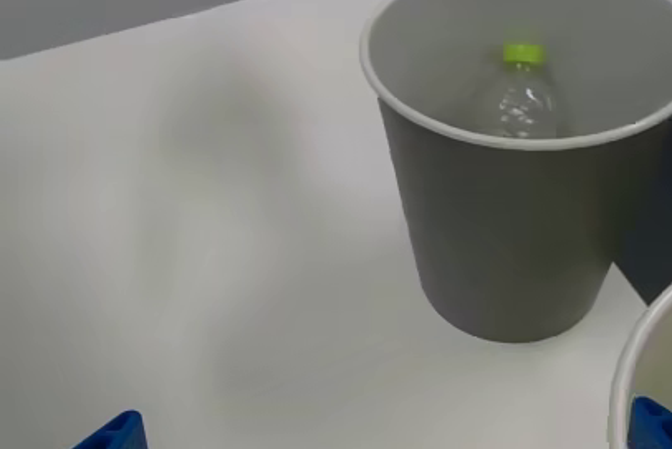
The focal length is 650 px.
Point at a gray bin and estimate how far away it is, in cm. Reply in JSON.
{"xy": [495, 239], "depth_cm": 40.8}
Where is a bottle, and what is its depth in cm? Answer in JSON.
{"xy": [522, 95], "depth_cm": 48.3}
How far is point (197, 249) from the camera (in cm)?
61.7
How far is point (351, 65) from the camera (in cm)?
79.6
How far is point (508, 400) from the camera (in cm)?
48.9
